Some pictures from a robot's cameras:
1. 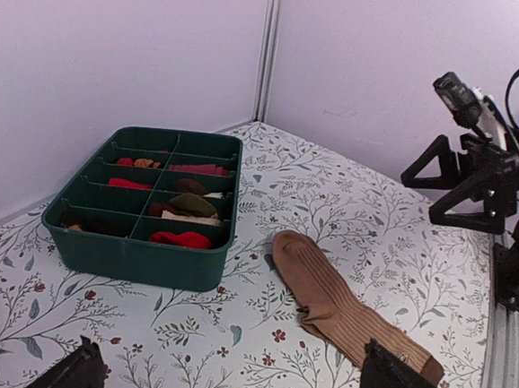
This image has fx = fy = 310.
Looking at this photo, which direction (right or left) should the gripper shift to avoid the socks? left
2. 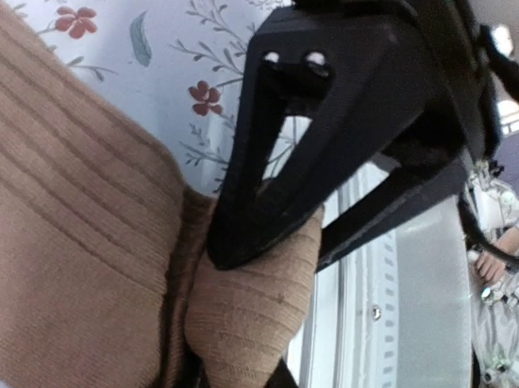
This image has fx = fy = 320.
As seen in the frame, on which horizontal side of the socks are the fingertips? right
